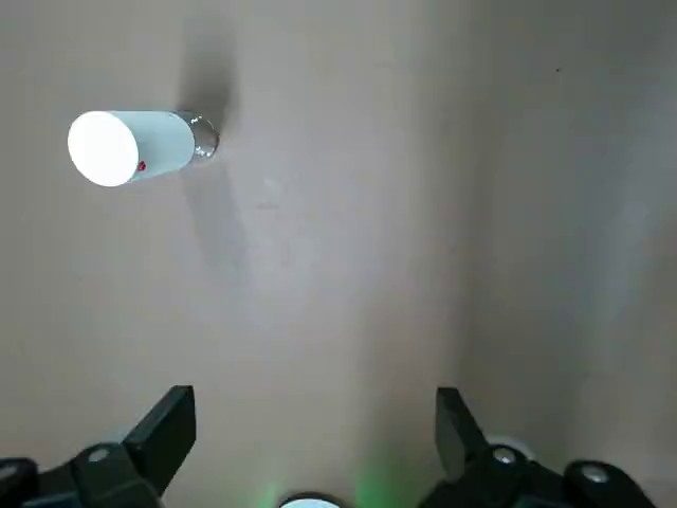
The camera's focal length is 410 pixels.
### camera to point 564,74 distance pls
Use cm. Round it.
roughly 44 cm

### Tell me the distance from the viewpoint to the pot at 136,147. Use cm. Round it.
roughly 33 cm

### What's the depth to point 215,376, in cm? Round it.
roughly 61 cm

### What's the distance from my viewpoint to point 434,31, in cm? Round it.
roughly 44 cm

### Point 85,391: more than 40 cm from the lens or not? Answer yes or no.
yes

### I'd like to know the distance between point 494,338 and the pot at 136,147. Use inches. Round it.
roughly 19 in

